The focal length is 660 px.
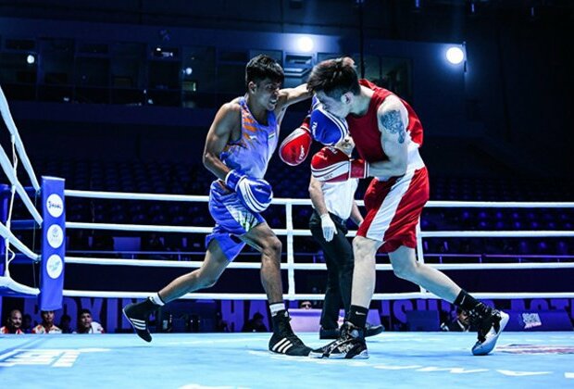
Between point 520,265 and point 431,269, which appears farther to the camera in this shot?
point 520,265

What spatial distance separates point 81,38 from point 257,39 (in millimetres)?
3394

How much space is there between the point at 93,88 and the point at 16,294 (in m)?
10.4

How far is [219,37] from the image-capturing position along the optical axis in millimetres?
12953

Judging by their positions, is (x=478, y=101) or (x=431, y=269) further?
(x=478, y=101)

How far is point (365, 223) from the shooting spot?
96.0 inches

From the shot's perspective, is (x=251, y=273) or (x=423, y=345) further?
(x=251, y=273)

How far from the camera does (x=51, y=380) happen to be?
1600mm

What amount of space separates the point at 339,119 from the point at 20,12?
12.1 meters

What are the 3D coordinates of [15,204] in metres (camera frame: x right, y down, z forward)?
(-3.45, 0.12, 8.33)

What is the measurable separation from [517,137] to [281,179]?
5831 millimetres

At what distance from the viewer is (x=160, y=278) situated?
7160mm

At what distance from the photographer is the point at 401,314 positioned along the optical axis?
24.4 feet

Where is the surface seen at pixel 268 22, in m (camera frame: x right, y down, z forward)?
(-0.40, -3.64, 13.90)

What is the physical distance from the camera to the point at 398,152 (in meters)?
2.33

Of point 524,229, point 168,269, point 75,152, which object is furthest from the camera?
point 75,152

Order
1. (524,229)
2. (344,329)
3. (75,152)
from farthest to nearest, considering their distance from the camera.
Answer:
(75,152) → (524,229) → (344,329)

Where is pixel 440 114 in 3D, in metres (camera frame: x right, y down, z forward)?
(3.16, -1.65, 13.53)

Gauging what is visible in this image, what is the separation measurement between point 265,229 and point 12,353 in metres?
1.03

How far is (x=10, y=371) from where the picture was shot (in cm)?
174

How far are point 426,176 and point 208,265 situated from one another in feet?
3.21

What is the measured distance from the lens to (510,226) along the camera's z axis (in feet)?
34.0

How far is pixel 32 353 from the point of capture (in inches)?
92.2
